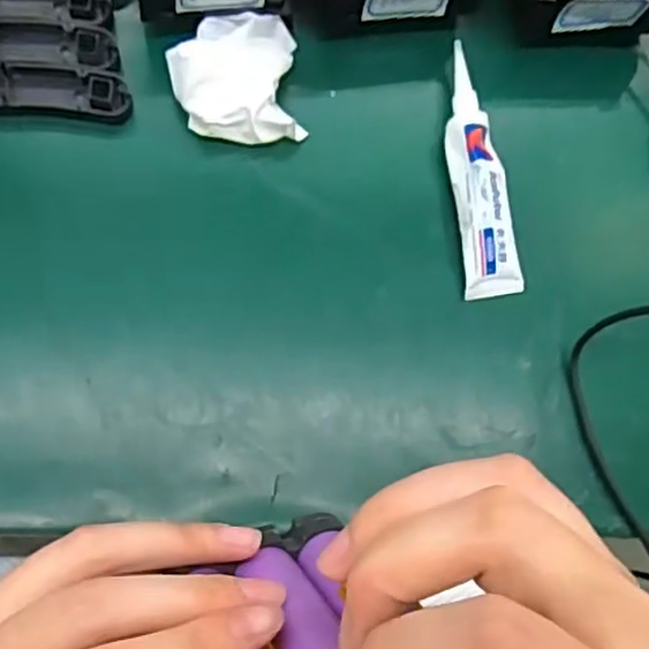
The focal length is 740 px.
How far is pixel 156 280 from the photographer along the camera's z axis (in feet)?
1.52

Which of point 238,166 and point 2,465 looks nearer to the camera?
point 2,465

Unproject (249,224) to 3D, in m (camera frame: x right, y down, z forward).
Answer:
(-0.049, -0.058, 0.480)

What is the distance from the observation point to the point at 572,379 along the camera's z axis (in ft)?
1.62

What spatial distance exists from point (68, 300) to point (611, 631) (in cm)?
38.4

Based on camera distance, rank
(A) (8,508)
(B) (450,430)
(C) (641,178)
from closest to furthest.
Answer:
(A) (8,508) < (B) (450,430) < (C) (641,178)

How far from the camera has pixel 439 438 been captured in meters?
0.47

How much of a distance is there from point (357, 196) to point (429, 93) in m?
0.08

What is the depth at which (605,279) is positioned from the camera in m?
0.51

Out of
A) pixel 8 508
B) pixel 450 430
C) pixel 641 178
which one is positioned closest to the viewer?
pixel 8 508

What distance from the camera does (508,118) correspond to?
52.3 centimetres

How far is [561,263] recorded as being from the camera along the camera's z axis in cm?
50.9

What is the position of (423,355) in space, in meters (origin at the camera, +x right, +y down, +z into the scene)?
(0.060, 0.024, 0.480)

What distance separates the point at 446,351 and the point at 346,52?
0.647 ft

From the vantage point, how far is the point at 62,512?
0.42 metres

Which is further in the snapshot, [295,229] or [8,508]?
[295,229]

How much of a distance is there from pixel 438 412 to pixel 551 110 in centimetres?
21.1

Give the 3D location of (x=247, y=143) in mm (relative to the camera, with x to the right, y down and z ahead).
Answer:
(-51, -106, 485)

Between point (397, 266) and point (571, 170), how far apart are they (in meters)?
0.13

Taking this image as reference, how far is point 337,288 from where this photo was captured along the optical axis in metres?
0.48

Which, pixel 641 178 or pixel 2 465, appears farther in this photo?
pixel 641 178

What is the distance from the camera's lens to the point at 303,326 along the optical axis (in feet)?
1.55

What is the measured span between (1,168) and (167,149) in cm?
10.1
